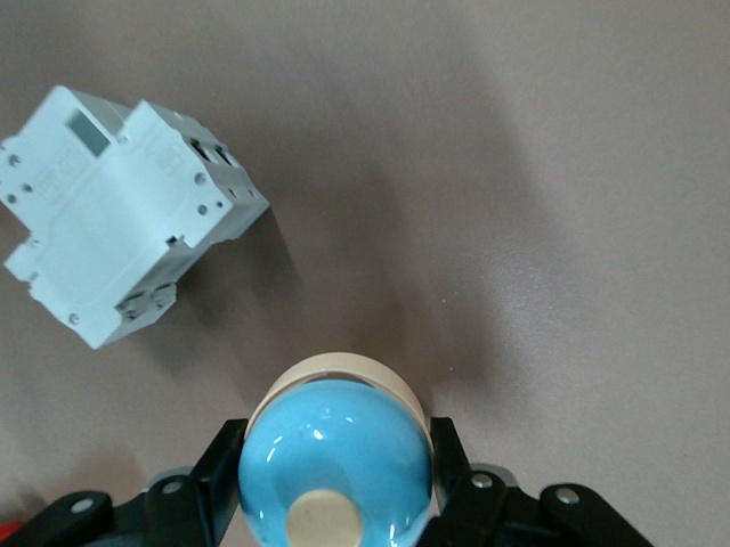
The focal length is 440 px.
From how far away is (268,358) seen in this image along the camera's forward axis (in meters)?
0.18

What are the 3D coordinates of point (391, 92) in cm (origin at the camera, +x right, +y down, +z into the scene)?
(0.9, -6.5, 15.8)

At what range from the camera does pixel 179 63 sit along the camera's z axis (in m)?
0.16

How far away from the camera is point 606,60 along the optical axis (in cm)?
14.8

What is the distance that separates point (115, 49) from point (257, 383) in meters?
0.14

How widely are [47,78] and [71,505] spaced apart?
6.25 inches

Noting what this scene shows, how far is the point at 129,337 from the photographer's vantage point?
0.19 m

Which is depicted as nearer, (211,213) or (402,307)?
(211,213)

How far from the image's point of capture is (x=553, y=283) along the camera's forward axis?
162 millimetres

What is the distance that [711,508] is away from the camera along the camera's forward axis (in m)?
0.17

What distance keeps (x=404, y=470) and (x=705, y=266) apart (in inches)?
5.05

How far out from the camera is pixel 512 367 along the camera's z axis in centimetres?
16.9

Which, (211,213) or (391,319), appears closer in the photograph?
(211,213)

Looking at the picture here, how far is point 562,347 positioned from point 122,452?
193 mm

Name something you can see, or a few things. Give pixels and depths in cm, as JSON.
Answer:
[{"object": "grey circuit breaker", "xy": [113, 215], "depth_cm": 14.1}]

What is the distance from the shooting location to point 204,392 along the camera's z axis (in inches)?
7.31

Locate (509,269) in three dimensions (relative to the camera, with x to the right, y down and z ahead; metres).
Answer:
(0.052, -0.002, 0.163)

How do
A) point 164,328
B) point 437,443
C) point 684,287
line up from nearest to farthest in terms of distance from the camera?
point 437,443 < point 684,287 < point 164,328
